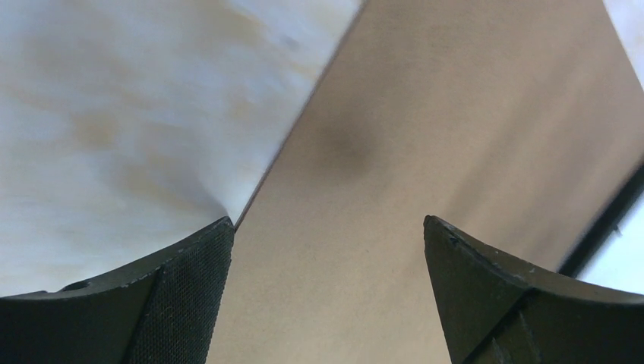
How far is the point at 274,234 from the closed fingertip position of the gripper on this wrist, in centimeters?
2.7

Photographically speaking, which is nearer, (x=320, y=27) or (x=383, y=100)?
(x=320, y=27)

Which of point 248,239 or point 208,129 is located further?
point 248,239

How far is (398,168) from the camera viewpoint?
0.556ft

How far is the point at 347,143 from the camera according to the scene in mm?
150

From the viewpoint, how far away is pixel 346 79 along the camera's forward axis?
13.6cm

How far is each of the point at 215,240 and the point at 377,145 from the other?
8.4cm

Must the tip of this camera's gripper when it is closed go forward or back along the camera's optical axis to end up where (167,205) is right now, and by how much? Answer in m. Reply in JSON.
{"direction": "back", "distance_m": 0.019}

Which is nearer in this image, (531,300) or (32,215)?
(531,300)

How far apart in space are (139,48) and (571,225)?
1.089 ft

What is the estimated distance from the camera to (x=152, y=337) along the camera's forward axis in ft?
0.264

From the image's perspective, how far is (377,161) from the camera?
0.162m

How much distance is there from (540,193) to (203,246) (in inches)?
9.19

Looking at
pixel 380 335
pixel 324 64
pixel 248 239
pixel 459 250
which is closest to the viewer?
pixel 459 250

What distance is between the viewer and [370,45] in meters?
0.134

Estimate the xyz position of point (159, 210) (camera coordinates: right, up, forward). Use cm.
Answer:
(-6.7, -1.1, 13.0)

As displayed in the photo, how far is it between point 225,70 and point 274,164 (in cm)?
4.3

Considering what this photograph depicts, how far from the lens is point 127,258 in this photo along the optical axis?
13.3 centimetres

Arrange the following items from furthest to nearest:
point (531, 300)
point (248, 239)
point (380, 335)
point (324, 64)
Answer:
point (380, 335)
point (248, 239)
point (324, 64)
point (531, 300)

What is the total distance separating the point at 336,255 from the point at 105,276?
0.380 ft

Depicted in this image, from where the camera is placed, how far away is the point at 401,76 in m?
0.146

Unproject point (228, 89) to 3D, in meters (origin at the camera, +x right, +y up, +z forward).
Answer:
(-0.036, 0.034, 0.120)

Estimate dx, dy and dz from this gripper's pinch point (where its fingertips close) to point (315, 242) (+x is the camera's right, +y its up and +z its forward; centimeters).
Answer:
(-0.6, -1.2, 2.0)

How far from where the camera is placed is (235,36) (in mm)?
113

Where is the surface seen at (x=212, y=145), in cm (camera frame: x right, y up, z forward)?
(-4.5, 1.4, 12.7)

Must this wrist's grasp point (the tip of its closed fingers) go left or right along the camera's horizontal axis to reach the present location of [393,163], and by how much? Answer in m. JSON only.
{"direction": "right", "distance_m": 0.033}

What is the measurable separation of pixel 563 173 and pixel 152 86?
10.42 inches
